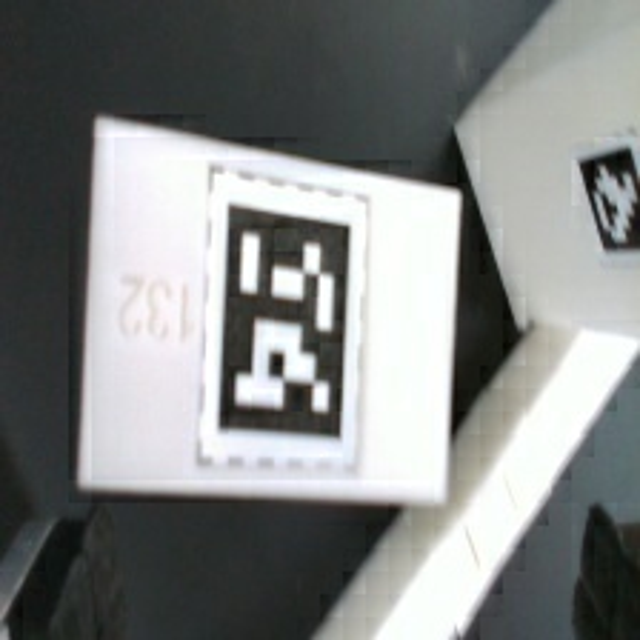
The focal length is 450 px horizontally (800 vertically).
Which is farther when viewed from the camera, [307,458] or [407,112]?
[407,112]

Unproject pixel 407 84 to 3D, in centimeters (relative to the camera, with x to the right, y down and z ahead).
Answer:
(3.6, -5.7, 19.7)

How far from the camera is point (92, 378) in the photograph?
6.4 centimetres

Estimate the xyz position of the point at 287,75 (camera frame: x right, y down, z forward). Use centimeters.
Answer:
(-1.5, -5.5, 18.6)

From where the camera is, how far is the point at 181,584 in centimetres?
18.3

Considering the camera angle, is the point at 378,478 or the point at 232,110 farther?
the point at 232,110

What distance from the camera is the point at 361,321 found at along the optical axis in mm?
73

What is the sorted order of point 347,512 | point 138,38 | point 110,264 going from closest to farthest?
point 110,264
point 138,38
point 347,512

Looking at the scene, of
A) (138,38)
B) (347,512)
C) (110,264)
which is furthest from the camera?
(347,512)

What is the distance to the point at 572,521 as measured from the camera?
0.221 m

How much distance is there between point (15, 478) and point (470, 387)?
0.187m

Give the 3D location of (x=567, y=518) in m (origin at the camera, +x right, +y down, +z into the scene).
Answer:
(0.118, 0.056, 0.221)

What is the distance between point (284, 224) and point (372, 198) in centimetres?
1.5

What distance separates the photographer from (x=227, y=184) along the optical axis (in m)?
0.068

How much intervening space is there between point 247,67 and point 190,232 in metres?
0.126

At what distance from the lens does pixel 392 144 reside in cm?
19.6

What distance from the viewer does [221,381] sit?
0.068 meters

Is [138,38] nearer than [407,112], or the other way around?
[138,38]

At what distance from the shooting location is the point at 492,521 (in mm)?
179

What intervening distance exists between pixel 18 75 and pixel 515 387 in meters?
0.208

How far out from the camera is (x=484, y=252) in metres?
0.208

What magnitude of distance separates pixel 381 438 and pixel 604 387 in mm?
156

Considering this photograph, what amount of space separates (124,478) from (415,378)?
0.045 m
